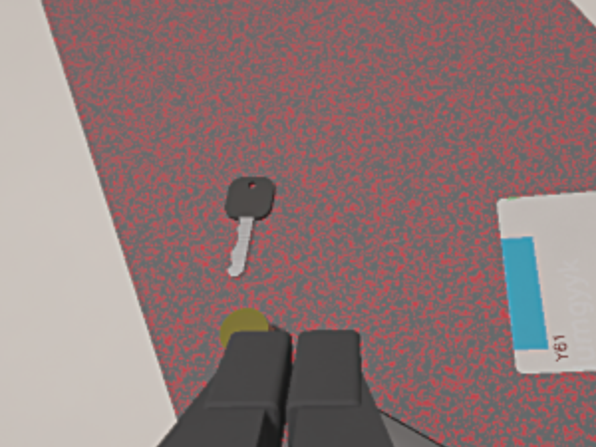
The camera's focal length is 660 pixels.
<question>For this image, is the camera closer to the key near <247, 211> or not, when compared with the card near <571, 285>? Return JSON.</question>
<answer>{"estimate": false}</answer>
<question>I'm checking: point <461, 396> further than 0.1 m from the camera? Return JSON.</question>
<answer>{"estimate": true}</answer>
<question>What distance is point <161, 430> from the camera at (m)? Return JSON.</question>
<answer>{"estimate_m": 0.292}</answer>
<question>What's the camera depth reading for point <477, 209> (m)? Return JSON.</question>
<answer>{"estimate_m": 0.310}</answer>
<question>Find the distance between the card near <571, 285> and the key near <247, 211>. Report lengths in m. Return JSON.</question>
<answer>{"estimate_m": 0.158}</answer>
<question>Taking depth into account, what's the distance between point <60, 189> and point <577, 102> (m)? Return JSON.</question>
<answer>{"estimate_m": 0.276}</answer>
